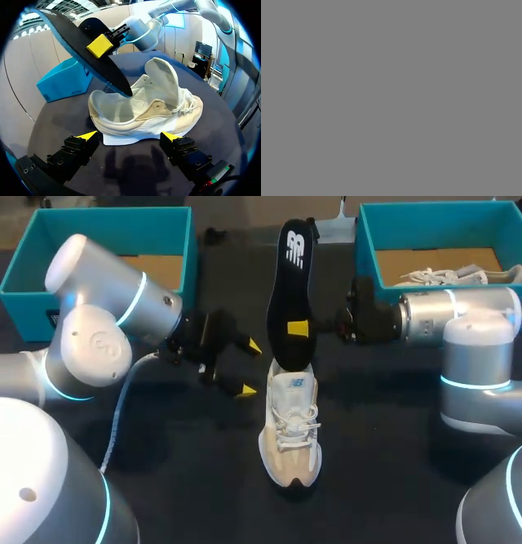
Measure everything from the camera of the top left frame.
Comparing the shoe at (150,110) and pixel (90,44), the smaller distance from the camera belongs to pixel (90,44).
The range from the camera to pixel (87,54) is 7.3 centimeters.
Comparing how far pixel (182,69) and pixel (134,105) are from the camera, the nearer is pixel (134,105).
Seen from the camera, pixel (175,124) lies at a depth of 15.7 centimeters.
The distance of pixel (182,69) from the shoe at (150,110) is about 50.1 centimeters.
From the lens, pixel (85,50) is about 7.2 centimeters away.
